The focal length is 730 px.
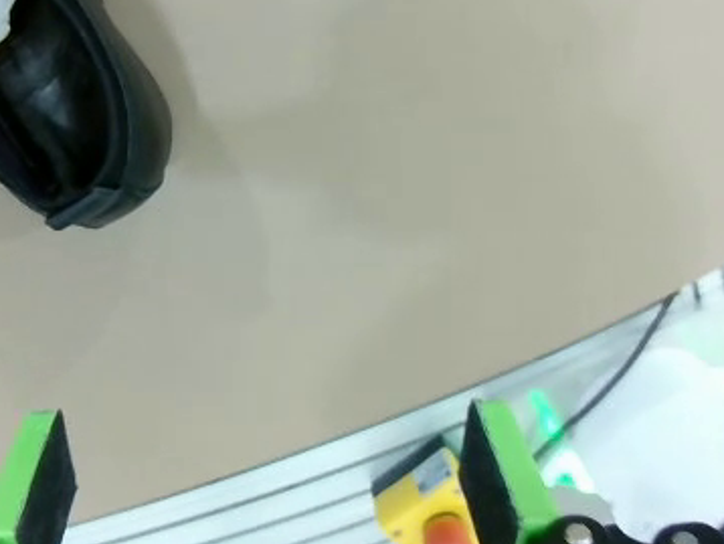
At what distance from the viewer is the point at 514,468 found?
0.120m

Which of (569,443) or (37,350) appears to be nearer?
(37,350)

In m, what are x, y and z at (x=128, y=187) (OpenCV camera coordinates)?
(-0.081, -0.029, 0.247)

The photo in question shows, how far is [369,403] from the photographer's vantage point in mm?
392

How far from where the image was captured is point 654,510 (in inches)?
17.67

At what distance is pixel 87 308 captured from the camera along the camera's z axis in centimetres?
35.1

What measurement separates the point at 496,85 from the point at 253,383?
19.3 cm

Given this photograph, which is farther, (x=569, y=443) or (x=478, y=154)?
(x=569, y=443)

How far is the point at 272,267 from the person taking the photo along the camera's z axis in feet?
1.168

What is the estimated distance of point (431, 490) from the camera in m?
0.529

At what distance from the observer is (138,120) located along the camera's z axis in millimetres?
247

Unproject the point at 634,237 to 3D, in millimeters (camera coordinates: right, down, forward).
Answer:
(147, -16, 378)

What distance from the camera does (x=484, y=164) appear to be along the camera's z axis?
35.1 cm

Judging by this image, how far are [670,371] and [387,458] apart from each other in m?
0.232

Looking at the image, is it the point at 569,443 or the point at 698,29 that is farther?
the point at 569,443

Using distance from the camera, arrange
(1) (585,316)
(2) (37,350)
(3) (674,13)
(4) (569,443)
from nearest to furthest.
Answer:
(3) (674,13) < (2) (37,350) < (1) (585,316) < (4) (569,443)

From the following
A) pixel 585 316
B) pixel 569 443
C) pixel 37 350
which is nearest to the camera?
pixel 37 350

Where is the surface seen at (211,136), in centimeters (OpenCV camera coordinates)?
(-6.8, -6.2, 32.7)

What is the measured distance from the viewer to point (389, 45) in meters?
0.323

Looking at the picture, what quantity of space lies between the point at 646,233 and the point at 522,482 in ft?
0.968

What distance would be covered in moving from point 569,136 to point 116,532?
0.477 metres

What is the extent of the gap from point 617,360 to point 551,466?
0.098 meters

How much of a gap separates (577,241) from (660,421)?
0.663 ft
